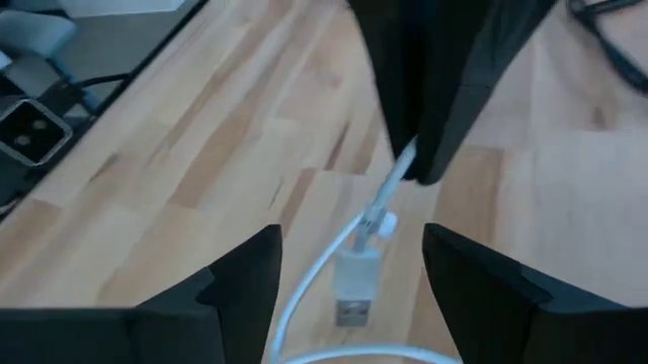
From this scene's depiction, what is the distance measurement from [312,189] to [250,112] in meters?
0.099

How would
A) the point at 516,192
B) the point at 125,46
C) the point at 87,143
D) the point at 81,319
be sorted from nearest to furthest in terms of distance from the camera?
the point at 81,319, the point at 516,192, the point at 87,143, the point at 125,46

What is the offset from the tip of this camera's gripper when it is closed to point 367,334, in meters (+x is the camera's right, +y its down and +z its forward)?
(0.009, 0.051, 0.042)

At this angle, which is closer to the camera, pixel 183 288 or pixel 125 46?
pixel 183 288

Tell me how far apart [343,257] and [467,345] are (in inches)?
1.68

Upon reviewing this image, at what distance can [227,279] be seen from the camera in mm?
67

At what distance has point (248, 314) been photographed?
0.072 metres

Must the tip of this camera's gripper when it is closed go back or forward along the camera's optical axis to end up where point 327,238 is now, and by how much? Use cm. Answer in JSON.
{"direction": "forward", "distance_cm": 7.5}

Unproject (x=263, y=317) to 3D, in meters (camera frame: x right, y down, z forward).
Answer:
(-0.016, 0.034, 0.084)

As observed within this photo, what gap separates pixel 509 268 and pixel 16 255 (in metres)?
0.308

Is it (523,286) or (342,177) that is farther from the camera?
(342,177)

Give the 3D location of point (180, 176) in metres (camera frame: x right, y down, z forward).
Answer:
(-0.106, -0.005, 0.241)

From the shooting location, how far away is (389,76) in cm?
10.4

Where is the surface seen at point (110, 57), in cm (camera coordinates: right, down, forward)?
(-135.4, -80.1, 206.2)

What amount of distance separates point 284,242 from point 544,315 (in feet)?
0.481

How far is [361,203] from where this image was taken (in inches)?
7.56

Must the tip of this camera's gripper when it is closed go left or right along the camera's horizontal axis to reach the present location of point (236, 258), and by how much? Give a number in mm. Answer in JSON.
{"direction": "left", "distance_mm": 31}

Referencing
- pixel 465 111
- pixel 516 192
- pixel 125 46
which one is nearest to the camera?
pixel 465 111

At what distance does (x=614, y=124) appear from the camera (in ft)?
0.599

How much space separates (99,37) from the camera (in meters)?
2.300

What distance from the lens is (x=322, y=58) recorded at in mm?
285

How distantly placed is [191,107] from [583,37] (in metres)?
0.305

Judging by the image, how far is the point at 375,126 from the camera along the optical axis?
0.735ft

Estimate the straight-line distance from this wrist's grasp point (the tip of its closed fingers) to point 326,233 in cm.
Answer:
7.8

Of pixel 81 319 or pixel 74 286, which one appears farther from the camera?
pixel 74 286

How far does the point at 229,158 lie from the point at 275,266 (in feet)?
0.530

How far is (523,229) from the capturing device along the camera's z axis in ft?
0.530
